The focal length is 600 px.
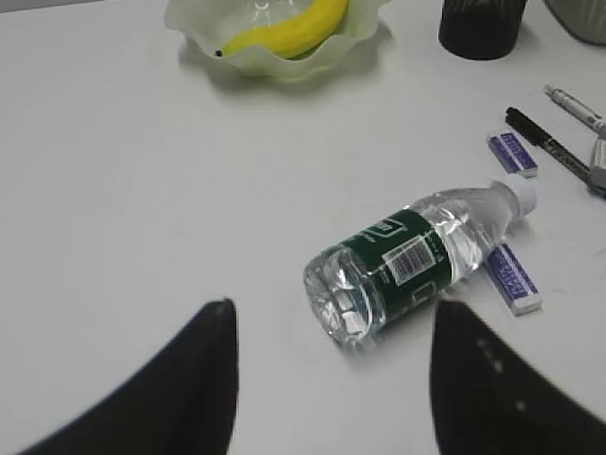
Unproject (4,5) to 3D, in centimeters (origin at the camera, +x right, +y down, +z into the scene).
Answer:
(-32.1, -24.0, 64.7)

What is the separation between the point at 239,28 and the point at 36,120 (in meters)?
0.223

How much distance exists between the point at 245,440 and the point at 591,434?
1.003ft

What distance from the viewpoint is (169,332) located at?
0.402m

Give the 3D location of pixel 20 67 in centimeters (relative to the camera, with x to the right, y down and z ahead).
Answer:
(-27.5, -15.6, 58.8)

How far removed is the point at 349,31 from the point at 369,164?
0.177 metres

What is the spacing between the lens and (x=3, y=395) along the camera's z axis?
37.8cm

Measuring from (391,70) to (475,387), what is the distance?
51.7 cm

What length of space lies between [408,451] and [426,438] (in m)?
0.014

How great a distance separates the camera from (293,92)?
55.5 centimetres

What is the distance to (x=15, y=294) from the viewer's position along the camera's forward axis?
42.4 cm

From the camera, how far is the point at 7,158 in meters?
0.507

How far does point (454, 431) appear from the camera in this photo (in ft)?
0.341

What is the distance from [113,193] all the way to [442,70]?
32.5 cm

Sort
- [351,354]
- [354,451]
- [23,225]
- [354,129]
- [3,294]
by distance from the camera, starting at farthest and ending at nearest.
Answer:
[354,129] > [23,225] > [3,294] > [351,354] > [354,451]

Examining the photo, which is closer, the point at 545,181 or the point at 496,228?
the point at 496,228

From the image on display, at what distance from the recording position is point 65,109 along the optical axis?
54.6cm

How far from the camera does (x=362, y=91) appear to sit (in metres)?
0.555

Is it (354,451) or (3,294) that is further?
(3,294)

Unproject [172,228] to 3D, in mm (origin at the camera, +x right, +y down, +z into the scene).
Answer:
(-98, 0, 456)

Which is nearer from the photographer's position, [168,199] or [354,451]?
[354,451]

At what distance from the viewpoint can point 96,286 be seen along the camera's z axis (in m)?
0.425

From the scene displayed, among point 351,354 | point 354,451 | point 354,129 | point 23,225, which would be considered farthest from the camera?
point 354,129
